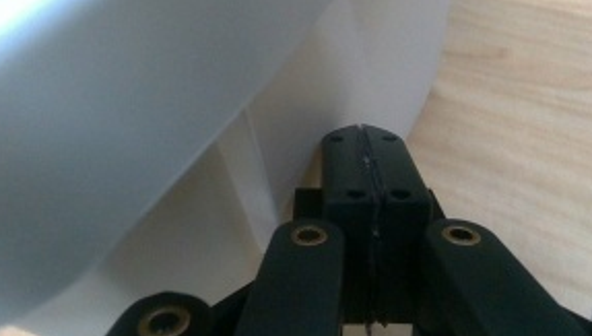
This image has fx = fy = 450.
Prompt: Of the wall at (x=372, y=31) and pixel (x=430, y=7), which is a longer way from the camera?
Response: Pixel (x=430, y=7), it's more distant.

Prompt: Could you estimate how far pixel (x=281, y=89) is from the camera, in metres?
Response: The camera is 0.085 m from pixel (x=281, y=89).

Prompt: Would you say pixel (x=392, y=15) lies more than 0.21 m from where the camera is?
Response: no

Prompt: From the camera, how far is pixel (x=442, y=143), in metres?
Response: Estimated at 0.179 m.

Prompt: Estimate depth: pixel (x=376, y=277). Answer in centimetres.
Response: It's roughly 8.2 cm from the lens.

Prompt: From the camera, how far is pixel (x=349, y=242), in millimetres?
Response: Looks like 80 mm.

